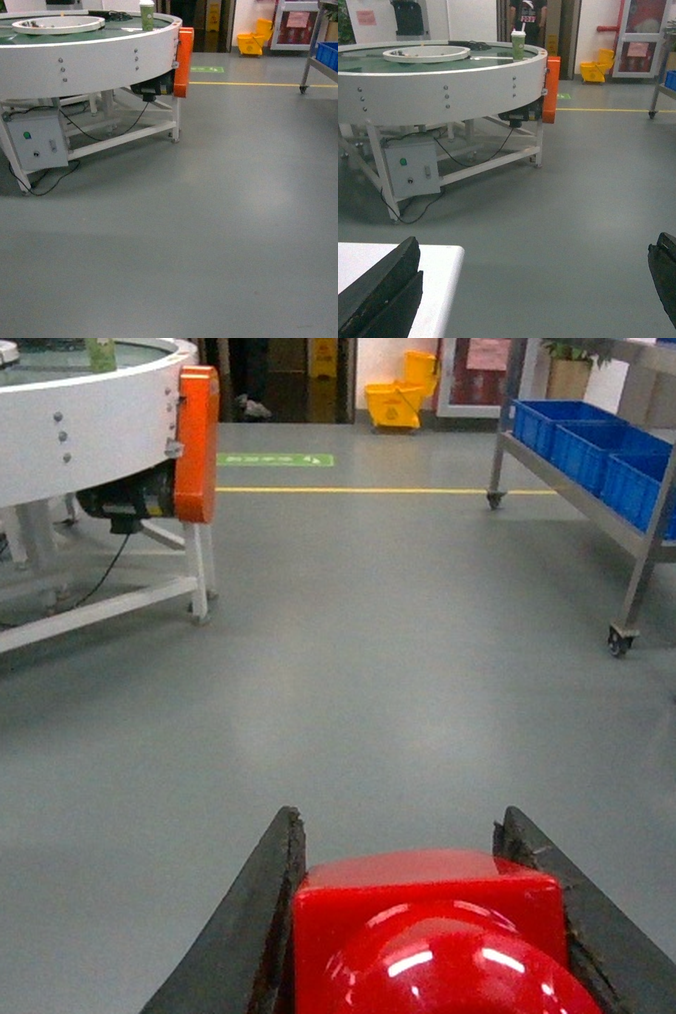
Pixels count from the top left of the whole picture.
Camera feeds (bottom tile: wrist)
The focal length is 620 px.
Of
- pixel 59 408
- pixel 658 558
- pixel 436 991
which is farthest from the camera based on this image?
pixel 658 558

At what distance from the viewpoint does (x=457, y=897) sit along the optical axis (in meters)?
0.072

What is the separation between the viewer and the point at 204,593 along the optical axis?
6.986 ft

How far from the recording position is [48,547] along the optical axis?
83.34 inches

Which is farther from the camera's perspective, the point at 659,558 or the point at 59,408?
the point at 659,558

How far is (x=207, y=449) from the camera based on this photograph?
1.775 m

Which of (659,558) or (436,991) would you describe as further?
(659,558)

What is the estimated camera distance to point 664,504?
177.9 centimetres

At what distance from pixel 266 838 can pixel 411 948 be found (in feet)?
0.081

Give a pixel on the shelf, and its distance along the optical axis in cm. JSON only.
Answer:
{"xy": [669, 481], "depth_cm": 174.8}

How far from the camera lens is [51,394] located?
4.440 ft

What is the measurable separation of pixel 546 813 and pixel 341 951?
59.39 inches

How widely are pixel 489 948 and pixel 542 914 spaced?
16 millimetres

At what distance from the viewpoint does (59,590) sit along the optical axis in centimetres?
220.0

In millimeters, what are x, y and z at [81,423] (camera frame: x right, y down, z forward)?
(-593, -582, 1427)

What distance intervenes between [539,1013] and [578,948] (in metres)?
0.010

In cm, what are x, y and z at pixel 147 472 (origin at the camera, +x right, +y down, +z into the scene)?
(-54.1, -57.5, 175.4)

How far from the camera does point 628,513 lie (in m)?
2.034
